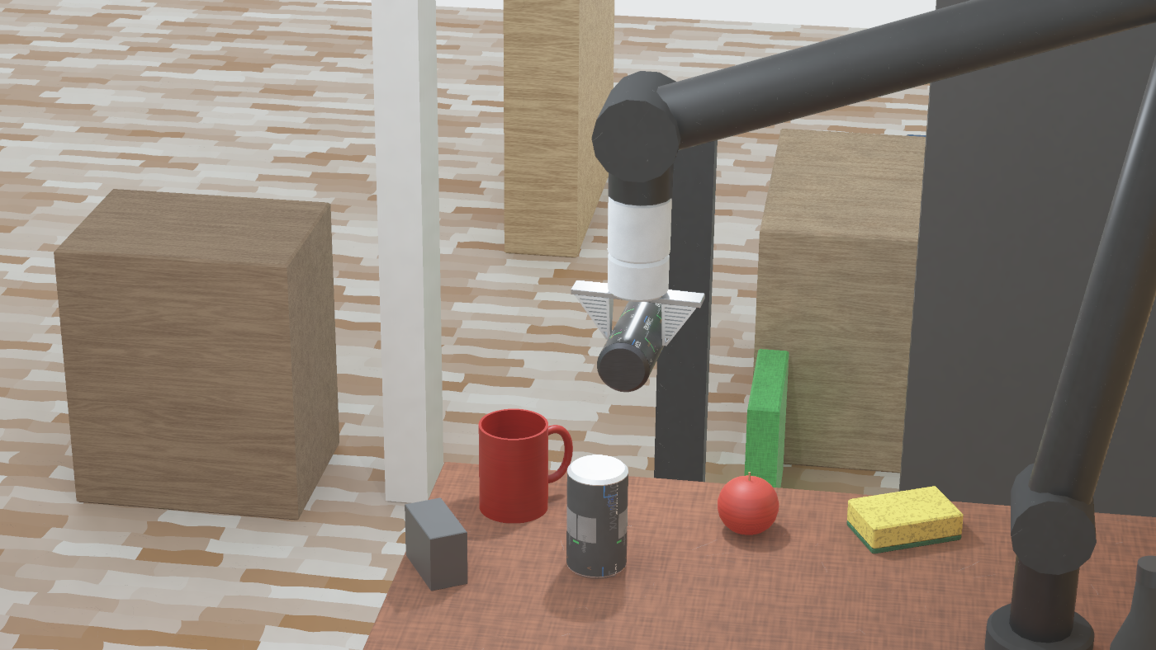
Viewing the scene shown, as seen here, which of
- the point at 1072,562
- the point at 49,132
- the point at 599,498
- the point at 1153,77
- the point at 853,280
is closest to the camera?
the point at 1153,77

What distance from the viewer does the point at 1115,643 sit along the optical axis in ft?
6.926

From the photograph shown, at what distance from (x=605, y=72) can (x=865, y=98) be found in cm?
315.4

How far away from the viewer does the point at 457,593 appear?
2.466 m

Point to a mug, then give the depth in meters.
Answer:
(517, 464), 2.576 meters

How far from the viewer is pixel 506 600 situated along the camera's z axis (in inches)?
96.62

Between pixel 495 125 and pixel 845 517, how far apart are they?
10.756 ft

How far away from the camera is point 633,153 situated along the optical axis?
7.110 feet

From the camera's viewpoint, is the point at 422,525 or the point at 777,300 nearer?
the point at 422,525

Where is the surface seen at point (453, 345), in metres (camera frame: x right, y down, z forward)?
(-0.248, 0.040, 4.577)

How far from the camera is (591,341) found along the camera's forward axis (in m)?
4.597

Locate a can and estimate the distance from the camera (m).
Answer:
(632,347), 2.228 m

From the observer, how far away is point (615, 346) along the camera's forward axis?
7.319ft

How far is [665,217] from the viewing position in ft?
7.286

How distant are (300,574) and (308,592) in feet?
0.198

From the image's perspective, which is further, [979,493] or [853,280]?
[853,280]

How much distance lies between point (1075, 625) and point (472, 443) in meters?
1.968

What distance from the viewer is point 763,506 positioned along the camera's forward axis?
255.4 cm

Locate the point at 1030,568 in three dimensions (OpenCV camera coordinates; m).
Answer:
(0.453, 0.244, 2.295)
